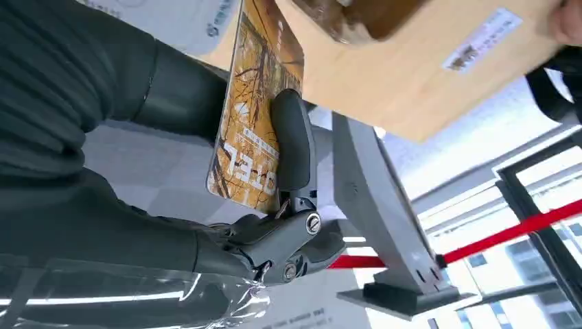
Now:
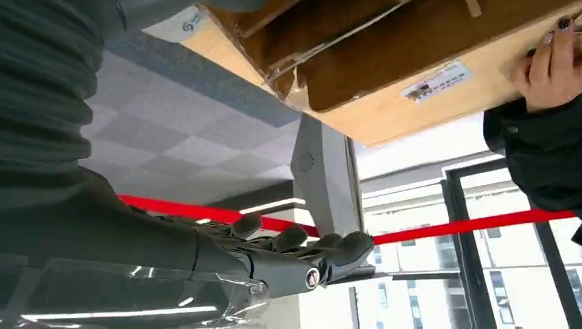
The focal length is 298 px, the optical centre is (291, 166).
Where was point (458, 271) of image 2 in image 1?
[553, 280]
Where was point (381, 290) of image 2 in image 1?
[465, 323]
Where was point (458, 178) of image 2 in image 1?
[514, 176]
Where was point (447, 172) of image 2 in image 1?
[499, 172]
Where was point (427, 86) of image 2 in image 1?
[470, 49]
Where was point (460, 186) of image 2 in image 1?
[520, 184]
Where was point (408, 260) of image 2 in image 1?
[486, 281]
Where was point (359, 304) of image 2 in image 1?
out of view
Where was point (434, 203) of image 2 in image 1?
[498, 209]
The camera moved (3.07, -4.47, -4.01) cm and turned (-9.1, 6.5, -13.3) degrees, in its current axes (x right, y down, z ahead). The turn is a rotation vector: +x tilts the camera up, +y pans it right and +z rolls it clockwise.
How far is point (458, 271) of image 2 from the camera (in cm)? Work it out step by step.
Same point in image 1: (553, 280)
Lens distortion: small
Without the rotation = (553, 280) rotated by (9.1, -6.5, 13.3) degrees = (463, 267)
Shift in x = 463 − 458 = 5 px, too small to triangulate
Depth ≈ 317.5 cm
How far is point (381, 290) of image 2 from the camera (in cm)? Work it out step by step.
Same point in image 1: (465, 323)
Lens distortion: small
Without the rotation = (465, 323) rotated by (9.1, -6.5, 13.3) degrees = (382, 288)
Shift in y = 288 − 290 = -2 px, too small to triangulate
Depth ≈ 375.4 cm
